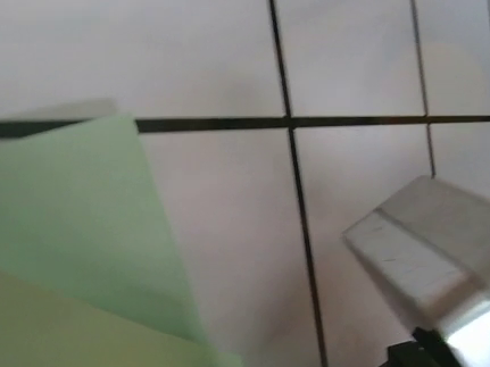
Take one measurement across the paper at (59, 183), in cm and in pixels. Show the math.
Physical size ≈ 3.8 cm
Endpoints: (23, 279), (82, 124)
Size in the image = sqrt((82 - 23)^2 + (279 - 124)^2) = 166 px
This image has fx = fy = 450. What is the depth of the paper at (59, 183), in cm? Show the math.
Distance = focal length * physical size / size in the image = 450 * 3.8 / 166 = 10.3 cm
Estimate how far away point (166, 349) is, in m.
0.113
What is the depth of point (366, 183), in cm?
17.9
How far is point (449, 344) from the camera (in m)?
0.069
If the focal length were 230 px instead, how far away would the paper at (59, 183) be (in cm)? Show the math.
Distance = focal length * physical size / size in the image = 230 * 3.8 / 166 = 5.3 cm
